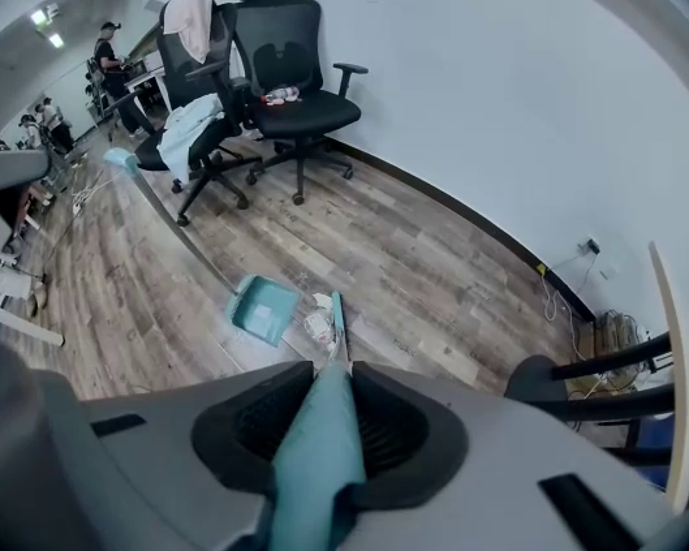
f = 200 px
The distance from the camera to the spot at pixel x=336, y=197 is 112 centimetres.
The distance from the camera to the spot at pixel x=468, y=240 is 107 centimetres.
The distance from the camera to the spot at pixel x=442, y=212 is 115 centimetres.
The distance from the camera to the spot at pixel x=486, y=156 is 79 centimetres.
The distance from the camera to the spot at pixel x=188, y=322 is 73 centimetres.
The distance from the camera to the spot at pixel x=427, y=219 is 111 centimetres.
